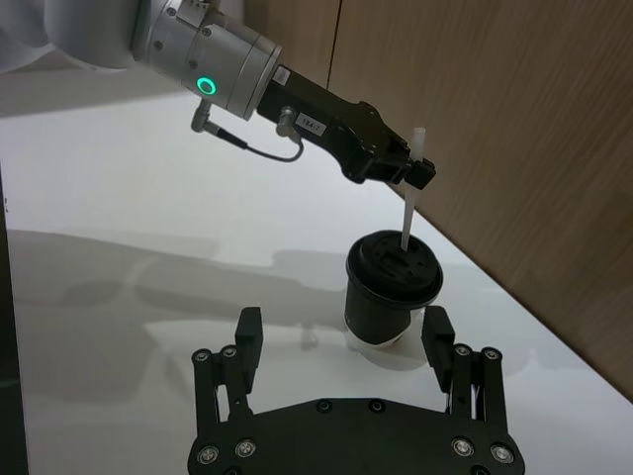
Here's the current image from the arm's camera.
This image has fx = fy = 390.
- How far into the scene is the spot at pixel (139, 118), counting from the camera? Give it in centimeters.
= 68.5
- Work out how far the spot at pixel (480, 131) is from the camera's viewpoint. Give it in centimeters.
= 46.2
- How far away does the cup @ (391, 287) sit from the point where this was shot? Give it in centimeters.
= 34.0
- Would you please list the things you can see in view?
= Robot arm, two black grippers, straw, lidded cup, white surface, wood-grain panel.
- So how far away from us is the spot at pixel (62, 99) in this picture? Give it in centimeters.
= 70.0
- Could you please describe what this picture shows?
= A robot arm's gripper holds a pale straw at the lid of a dark cup on a white surface, with another black gripper in the foreground.
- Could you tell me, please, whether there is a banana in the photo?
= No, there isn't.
